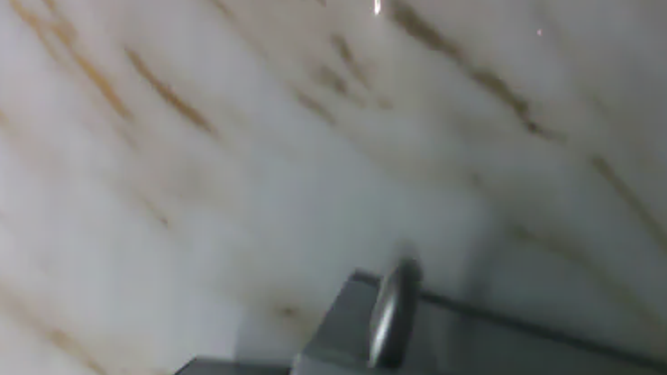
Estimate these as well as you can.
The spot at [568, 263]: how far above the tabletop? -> 0.000 m
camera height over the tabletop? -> 0.503 m
